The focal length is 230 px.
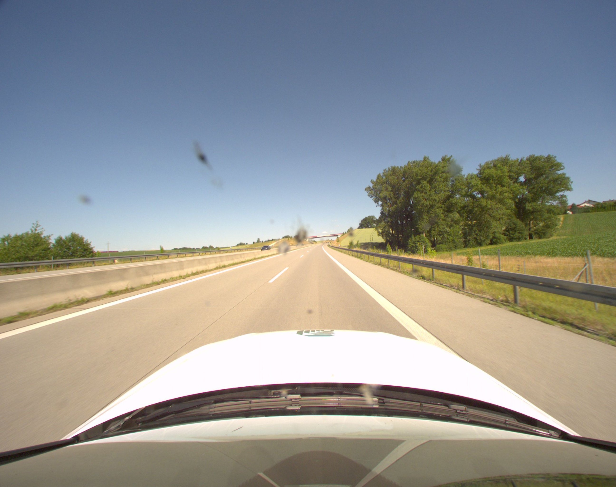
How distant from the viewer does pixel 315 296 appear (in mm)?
6699

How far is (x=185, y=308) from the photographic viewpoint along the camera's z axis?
5744 millimetres

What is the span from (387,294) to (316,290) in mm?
2180

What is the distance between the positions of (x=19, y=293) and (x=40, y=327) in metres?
1.54

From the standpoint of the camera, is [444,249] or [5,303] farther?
[444,249]

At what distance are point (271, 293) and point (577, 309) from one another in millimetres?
7521

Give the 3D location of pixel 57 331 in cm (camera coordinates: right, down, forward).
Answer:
(-467, 162, 423)

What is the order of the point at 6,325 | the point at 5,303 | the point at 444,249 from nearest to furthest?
1. the point at 6,325
2. the point at 5,303
3. the point at 444,249

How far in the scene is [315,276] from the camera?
35.5 feet

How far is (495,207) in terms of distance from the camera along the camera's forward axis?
248ft

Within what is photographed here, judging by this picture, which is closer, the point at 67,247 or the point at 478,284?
the point at 478,284

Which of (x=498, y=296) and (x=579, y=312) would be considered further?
(x=498, y=296)

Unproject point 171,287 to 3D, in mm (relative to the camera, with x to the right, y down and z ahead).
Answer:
(-5208, 1660, 8539)

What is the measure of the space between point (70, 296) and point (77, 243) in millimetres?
45082

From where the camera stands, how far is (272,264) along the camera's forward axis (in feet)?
59.3

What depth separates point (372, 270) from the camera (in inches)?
518

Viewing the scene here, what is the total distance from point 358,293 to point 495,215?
95943 millimetres

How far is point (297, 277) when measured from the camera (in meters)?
10.7

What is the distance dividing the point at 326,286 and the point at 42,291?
24.9 feet

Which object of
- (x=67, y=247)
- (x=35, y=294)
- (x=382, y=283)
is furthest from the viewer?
(x=67, y=247)

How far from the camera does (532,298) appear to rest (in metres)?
6.50

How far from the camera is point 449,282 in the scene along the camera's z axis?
9.00 metres

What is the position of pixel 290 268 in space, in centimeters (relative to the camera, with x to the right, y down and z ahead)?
(-140, 167, 1499)
